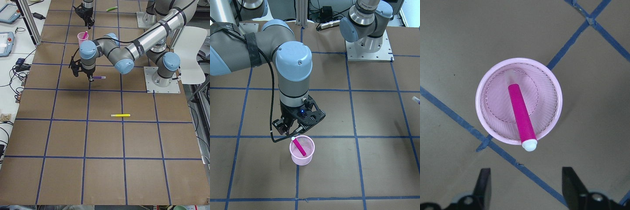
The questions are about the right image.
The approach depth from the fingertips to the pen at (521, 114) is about 2.4 in.
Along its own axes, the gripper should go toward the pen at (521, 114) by 0.0 in left and 1.6 in up.
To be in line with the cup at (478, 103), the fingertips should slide 1.8 in left.
